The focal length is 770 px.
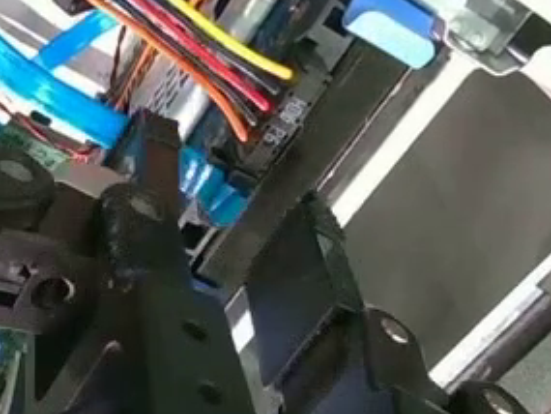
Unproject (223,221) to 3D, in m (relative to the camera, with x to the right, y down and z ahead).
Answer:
(-0.011, 0.003, 0.162)

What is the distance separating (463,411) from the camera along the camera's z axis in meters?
0.117

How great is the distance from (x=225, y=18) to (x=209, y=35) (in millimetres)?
21

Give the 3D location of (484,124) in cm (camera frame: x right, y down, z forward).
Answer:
(6.2, -2.4, 24.1)

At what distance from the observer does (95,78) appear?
30.7cm

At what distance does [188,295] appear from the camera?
3.67 inches

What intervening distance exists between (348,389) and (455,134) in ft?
0.530

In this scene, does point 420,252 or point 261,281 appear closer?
point 261,281

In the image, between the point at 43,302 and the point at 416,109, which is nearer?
the point at 43,302

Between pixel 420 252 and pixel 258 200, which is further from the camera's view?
pixel 420 252

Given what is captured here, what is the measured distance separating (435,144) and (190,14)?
139 millimetres

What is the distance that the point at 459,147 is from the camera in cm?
24.8

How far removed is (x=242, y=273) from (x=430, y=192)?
9.8cm

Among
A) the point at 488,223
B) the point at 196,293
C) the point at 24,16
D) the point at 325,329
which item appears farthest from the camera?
the point at 24,16

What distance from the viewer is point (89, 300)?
0.102 meters

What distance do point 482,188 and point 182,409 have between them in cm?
16.5

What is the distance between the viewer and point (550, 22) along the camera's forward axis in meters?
0.150

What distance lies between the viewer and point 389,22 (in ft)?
0.463

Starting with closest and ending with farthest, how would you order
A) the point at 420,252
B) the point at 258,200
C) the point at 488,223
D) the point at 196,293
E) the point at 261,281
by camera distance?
the point at 196,293, the point at 261,281, the point at 258,200, the point at 488,223, the point at 420,252

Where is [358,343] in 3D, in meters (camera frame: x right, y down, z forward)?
(0.012, 0.020, 0.115)

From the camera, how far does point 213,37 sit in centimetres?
14.5

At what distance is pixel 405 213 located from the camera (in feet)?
0.854
